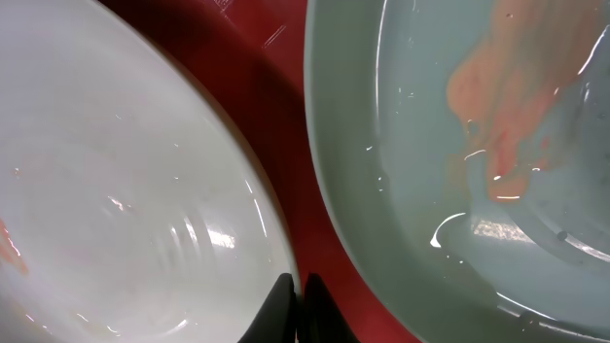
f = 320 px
**camera to pixel (221, 251) distance pls**
107 millimeters

**Check: pixel (304, 105) nearer than 100 millimeters to camera?**
Yes

**Tell me the distance from the viewpoint to pixel (264, 51).**
82 millimeters

**For this image, determine the depth of pixel (361, 212).**
90 millimeters

**what depth is pixel (481, 237) at**
91 millimeters

